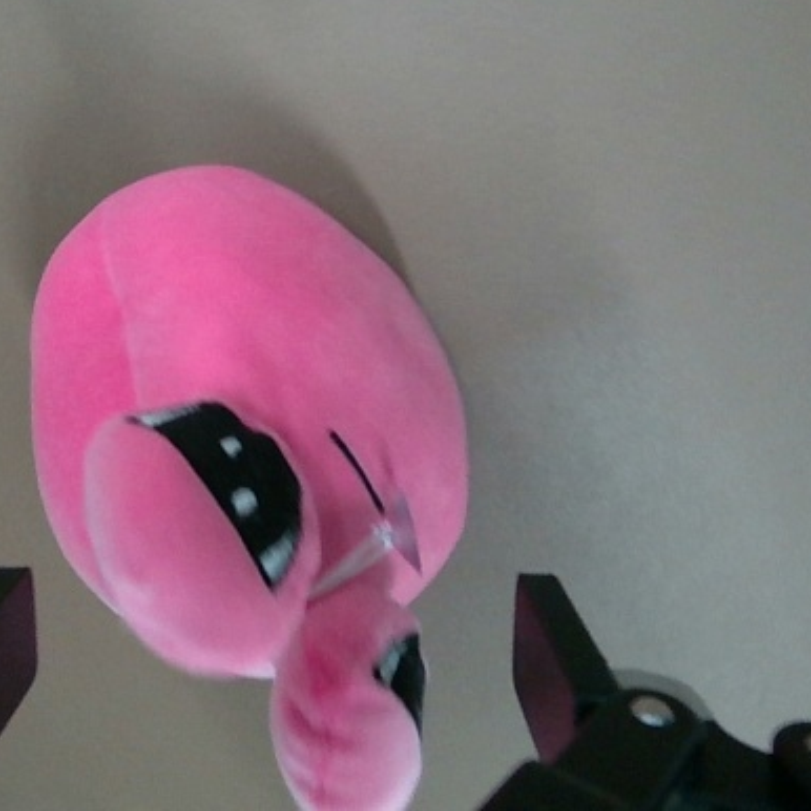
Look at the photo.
Question: Should the TCP slide left or right to align with the floppy ear at 343,749?
Answer: I'm going with right.

Question: wrist camera: gripper needs up or down to point at the floppy ear at 343,749?
Answer: Down, in its own frame.

